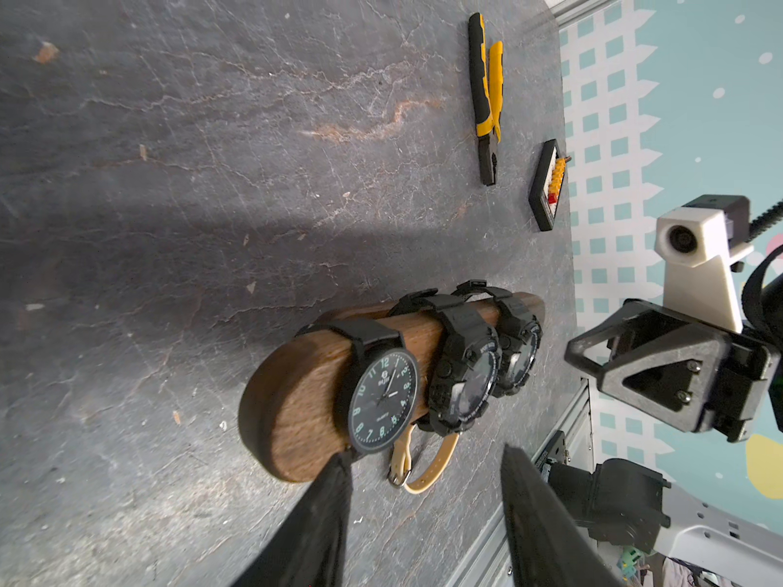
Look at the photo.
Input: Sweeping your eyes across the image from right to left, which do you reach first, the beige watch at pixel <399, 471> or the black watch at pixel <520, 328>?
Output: The black watch
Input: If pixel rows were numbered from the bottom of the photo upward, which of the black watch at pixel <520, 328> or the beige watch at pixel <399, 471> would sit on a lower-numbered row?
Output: The beige watch
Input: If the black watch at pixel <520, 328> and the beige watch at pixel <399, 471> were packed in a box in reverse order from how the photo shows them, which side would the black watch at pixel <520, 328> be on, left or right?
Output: Left
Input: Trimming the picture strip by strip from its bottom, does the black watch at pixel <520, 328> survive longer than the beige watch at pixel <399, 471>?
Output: Yes
